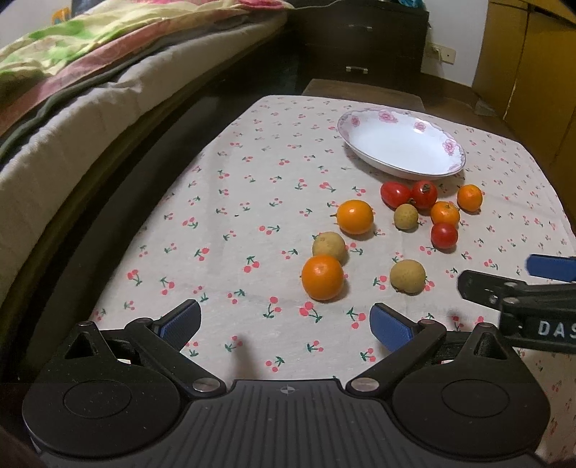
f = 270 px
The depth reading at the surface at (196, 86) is 36 cm.
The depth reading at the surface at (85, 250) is 19 cm.
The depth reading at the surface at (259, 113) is 43 cm.
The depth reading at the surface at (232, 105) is 48 cm.
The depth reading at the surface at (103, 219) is 21 cm.
